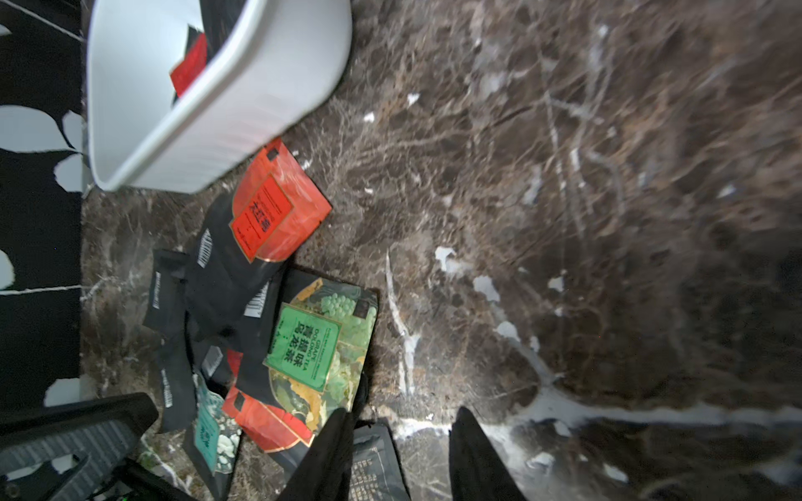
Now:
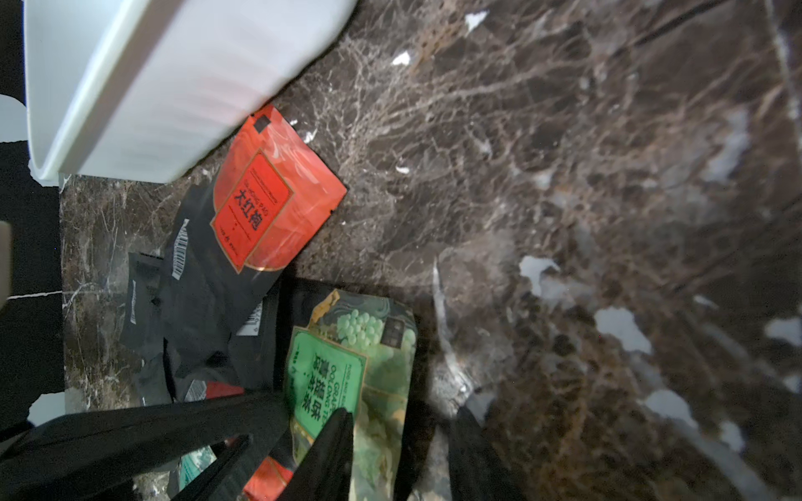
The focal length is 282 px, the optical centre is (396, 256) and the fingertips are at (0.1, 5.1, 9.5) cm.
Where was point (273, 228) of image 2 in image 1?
[278, 231]
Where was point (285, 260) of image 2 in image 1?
[286, 255]
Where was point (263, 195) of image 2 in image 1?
[271, 207]
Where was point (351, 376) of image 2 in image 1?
[329, 335]
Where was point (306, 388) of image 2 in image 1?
[287, 346]
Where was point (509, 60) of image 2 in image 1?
[431, 126]
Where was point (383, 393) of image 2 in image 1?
[352, 346]
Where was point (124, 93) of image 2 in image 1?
[182, 135]
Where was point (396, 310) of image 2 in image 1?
[364, 295]
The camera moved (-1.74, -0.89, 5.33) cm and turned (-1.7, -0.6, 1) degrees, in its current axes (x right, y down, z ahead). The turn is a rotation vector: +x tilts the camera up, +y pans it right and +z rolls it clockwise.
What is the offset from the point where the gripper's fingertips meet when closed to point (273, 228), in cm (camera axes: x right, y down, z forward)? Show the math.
In image 1: (278, 231)
Lens distortion: small
With the camera's turn undone = (278, 231) rotated by (1.7, 0.6, -1) degrees = (281, 225)
Shift in x = 281 - 273 = 8 px, too small to triangulate
Depth ≈ 13.4 cm
Right of the camera = (x - centre x) × depth / focal length = (273 - 396) × 13.4 / 282 = -5.8 cm
Down from the camera = (y - centre y) × depth / focal length = (228 - 256) × 13.4 / 282 = -1.3 cm
Offset = (right, down, depth) - fingertips = (-5.8, -1.3, 13.4) - (0.1, 5.1, 9.5) = (-5.9, -6.4, 3.9) cm
Is that point where the fingertips would close? no
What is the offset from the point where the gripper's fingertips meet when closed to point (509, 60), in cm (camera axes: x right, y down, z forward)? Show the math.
In image 1: (431, 126)
Lens distortion: small
With the camera's turn undone = (431, 126) rotated by (1.7, 0.6, -1) degrees = (432, 115)
Shift in x = 432 - 509 = -77 px
Pixels from centre = 432 - 396 = 36 px
Depth = (focal length × move right - pixels from centre × move ahead) / shift = (282 × (-1.74) - 36 × 5.33) / (-77) = (-490.68 - 191.88) / (-77) = -682.56 / (-77) = 8.9 cm
Right of the camera ≈ 3.6 cm
Down from the camera ≈ -5.8 cm
Offset = (right, down, depth) - fingertips = (3.6, -5.8, 8.9) - (0.1, 5.1, 9.5) = (3.5, -10.9, -0.6) cm
Is that point where the fingertips would close? no
